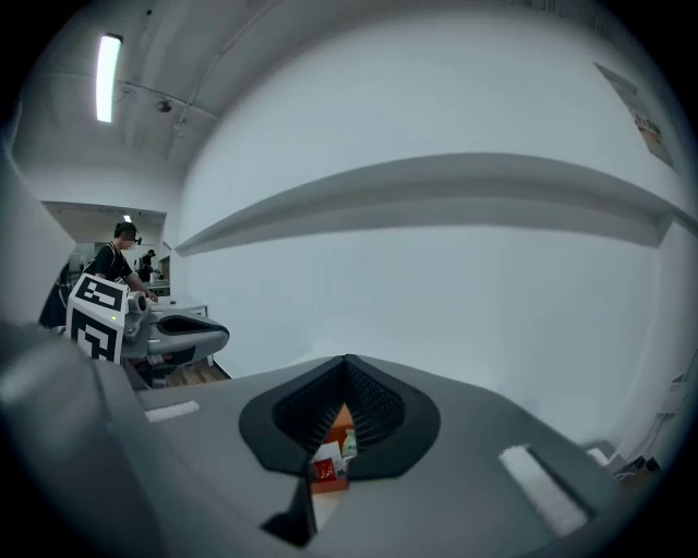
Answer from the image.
1. Along the viewing direction, how far away is the point at (269, 131)?
Around 0.677 metres.
2. Range to the point at (289, 204)?
The depth is 0.750 metres.
3. From where this photo was taken, how far away is the point at (310, 258)?
It's 0.761 metres away.
